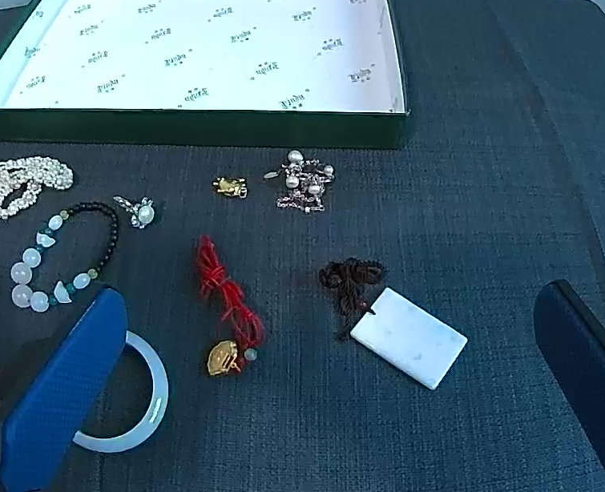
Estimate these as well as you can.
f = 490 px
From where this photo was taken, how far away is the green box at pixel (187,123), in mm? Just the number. 307
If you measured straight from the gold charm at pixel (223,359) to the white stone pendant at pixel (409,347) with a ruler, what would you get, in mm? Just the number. 96
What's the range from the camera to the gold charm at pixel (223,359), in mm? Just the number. 248
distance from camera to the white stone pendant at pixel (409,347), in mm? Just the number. 253
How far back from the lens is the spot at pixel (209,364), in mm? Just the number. 250
